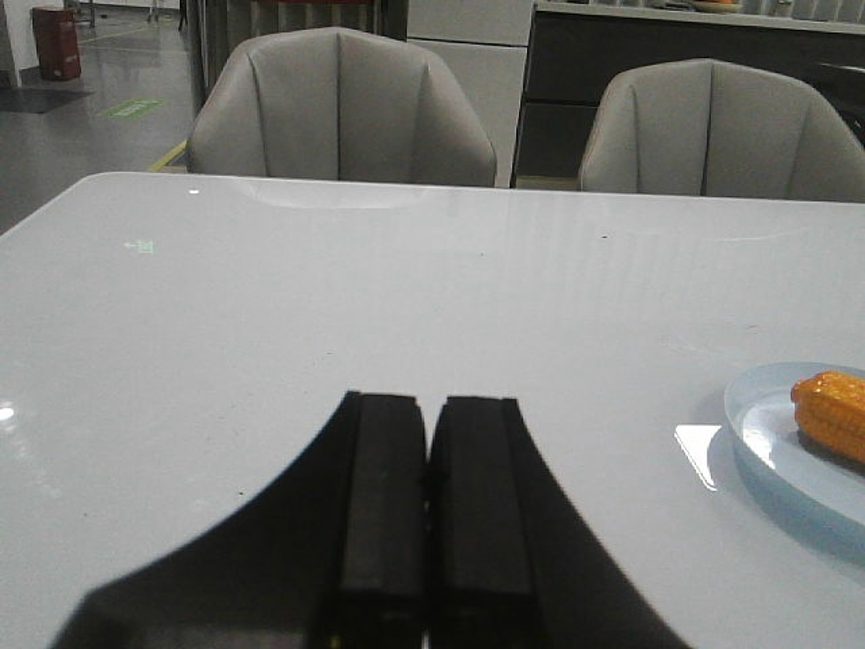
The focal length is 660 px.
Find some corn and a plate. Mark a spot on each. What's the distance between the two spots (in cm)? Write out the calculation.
Corn: at (830, 398), depth ≈ 40.3 cm
Plate: at (758, 404), depth ≈ 46.0 cm
Gap in the image plane ≈ 2.0 cm
Depth gap = 46.0 - 40.3 = 5.7 cm
Straight-line distance = sqrt(gap in the image plane^2 + depth gap^2) = sqrt(2.0^2 + 5.7^2) = 6.0 cm
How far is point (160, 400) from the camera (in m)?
0.426
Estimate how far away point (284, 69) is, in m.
1.109
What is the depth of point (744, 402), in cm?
45.7
